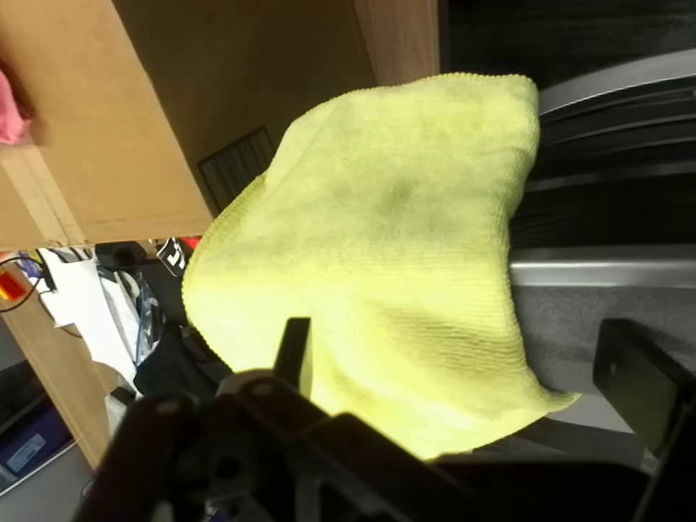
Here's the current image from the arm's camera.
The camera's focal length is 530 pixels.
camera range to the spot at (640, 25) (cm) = 101.5
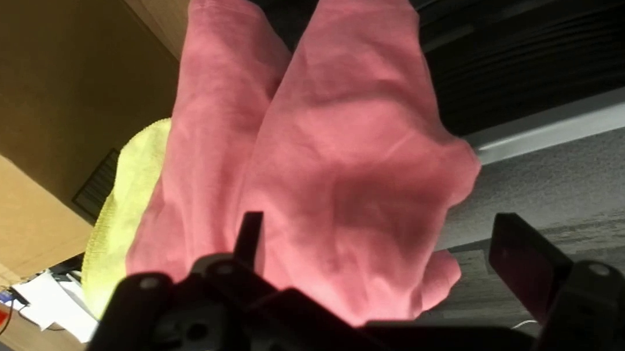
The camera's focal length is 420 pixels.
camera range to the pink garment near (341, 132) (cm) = 18.7
